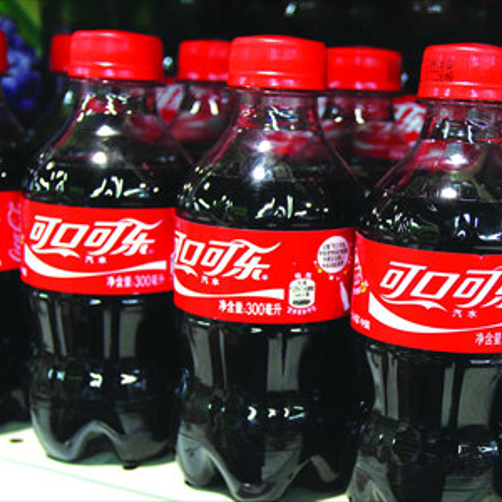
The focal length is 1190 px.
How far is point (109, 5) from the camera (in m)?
0.530
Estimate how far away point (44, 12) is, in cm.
54.2
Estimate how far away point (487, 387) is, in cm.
34.7
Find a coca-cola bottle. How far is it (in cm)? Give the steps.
Location: (106, 258)
Edge pixels: (99, 445), (112, 34)
Apparent size = sqrt((112 - 99)^2 + (445 - 34)^2) = 411 px
True size ≈ 13.7 cm
Depth = focal length * true size / apparent size = 1190 * 13.7 / 411 = 39.7 cm
